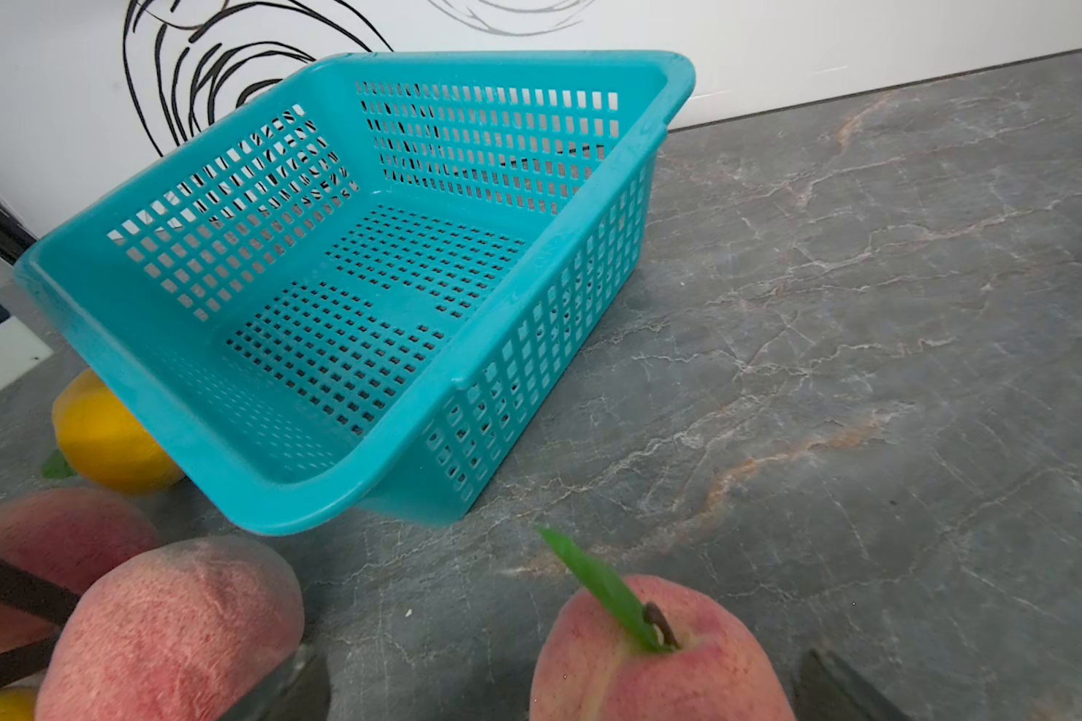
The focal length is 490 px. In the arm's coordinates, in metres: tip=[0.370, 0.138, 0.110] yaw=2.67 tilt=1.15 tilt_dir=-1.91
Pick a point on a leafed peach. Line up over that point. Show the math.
Leafed peach: at (665, 705)
Going straight down, the gripper lands at: (615, 654)
Offset right in the picture ≈ 0.013 m
Offset up in the picture ≈ -0.012 m
Picture right, in the arm's axes = (cos(yaw), sin(yaw)) = (cos(2.67), sin(2.67)) = (-0.891, 0.454)
Picture up, in the arm's axes = (-sin(yaw), cos(yaw)) = (-0.454, -0.891)
Move = offset right × picture right + offset up × picture up = 0.013 × (-0.891, 0.454) + (-0.012) × (-0.454, -0.891) = (-0.006, 0.017) m
New position = tip + move = (0.370, 0.138) + (-0.006, 0.017) = (0.364, 0.155) m
Length of the move = √((-0.006)² + 0.017²) = 0.018 m
Already lined up (within 0.02 m)? 0.018 < 0.02, so yes
